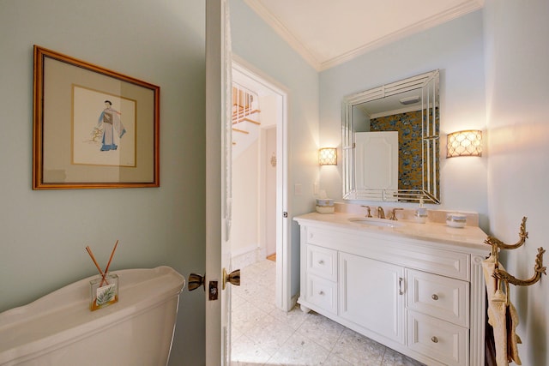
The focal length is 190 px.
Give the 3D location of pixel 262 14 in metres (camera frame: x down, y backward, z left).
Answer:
(-1.33, -1.48, 0.09)

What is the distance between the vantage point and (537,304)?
22.8 inches

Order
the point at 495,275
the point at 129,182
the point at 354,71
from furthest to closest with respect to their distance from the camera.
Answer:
the point at 354,71
the point at 129,182
the point at 495,275

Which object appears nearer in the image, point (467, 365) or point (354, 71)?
point (467, 365)

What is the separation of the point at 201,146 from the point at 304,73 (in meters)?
1.53

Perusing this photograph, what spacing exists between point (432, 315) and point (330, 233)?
0.76 meters

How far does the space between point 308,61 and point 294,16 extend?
1.77 feet

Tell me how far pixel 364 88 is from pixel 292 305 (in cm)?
229

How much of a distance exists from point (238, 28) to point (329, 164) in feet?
4.80

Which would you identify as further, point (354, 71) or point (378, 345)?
point (354, 71)

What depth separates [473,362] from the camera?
3.38ft

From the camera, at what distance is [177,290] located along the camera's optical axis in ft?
2.48

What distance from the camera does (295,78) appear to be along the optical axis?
1.88 metres

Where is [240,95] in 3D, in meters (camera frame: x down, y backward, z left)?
(-1.43, -3.05, 0.55)

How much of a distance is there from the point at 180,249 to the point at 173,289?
28 cm

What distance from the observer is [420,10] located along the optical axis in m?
1.48

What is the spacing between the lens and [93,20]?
2.43 feet

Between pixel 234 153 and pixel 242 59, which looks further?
pixel 234 153

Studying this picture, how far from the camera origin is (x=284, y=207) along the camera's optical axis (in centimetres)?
181

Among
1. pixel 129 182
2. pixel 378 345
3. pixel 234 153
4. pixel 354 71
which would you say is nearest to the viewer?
pixel 129 182

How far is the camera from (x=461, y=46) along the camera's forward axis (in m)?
1.46

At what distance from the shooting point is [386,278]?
1.31 m

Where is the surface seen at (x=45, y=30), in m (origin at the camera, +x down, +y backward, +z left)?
(-0.53, -0.65, 0.79)
